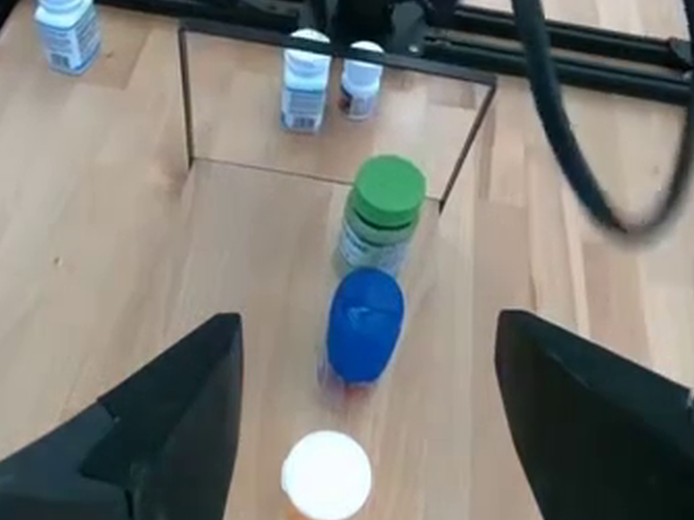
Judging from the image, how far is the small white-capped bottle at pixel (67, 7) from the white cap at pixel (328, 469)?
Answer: Roughly 45.7 centimeters.
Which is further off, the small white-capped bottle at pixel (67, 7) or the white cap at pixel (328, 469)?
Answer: The small white-capped bottle is the more distant one.
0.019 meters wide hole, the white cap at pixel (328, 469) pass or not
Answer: No.
